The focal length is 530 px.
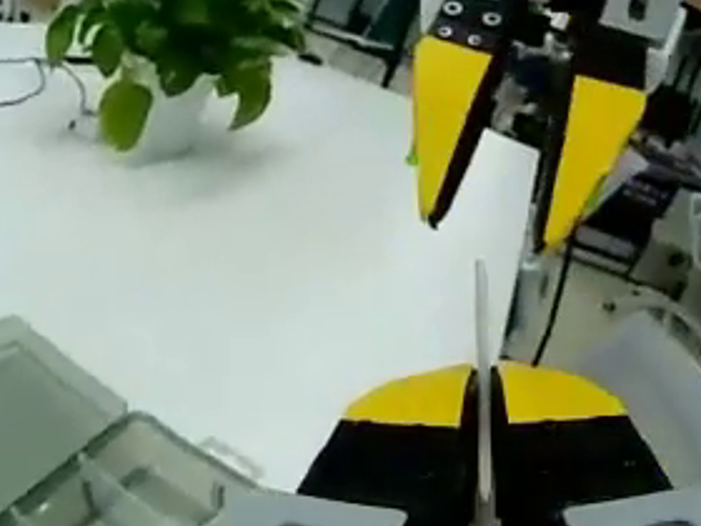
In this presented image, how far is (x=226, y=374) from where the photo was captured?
1.277ft

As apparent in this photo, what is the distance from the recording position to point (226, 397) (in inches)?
14.56

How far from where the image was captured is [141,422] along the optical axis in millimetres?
272

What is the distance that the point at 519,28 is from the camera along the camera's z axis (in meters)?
0.140

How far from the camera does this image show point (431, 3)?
0.140 metres

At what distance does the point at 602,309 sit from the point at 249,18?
2250 millimetres

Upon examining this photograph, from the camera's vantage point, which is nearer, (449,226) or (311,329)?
(311,329)

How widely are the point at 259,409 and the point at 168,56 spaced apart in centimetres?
42.8

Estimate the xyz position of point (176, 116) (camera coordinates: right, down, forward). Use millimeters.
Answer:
(-235, -177, 652)

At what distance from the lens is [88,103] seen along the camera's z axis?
0.732 meters

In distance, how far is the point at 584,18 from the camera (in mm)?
133

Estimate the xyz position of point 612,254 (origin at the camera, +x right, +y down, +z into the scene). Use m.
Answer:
(1.465, -0.005, 2.741)

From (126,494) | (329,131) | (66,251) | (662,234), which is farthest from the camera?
(662,234)

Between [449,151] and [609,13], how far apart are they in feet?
0.218

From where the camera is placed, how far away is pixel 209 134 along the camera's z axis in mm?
824

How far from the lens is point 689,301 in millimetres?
2446

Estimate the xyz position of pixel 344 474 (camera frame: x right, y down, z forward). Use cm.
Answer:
(-0.2, 3.3, 7.7)

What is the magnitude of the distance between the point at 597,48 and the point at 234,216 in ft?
1.728

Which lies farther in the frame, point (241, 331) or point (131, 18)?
point (131, 18)

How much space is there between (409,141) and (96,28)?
2.619 ft

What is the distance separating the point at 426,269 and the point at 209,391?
35.4 cm

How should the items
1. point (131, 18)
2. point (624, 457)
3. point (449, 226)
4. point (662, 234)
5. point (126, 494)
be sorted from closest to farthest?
point (624, 457) → point (126, 494) → point (131, 18) → point (449, 226) → point (662, 234)

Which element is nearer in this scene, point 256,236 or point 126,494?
point 126,494
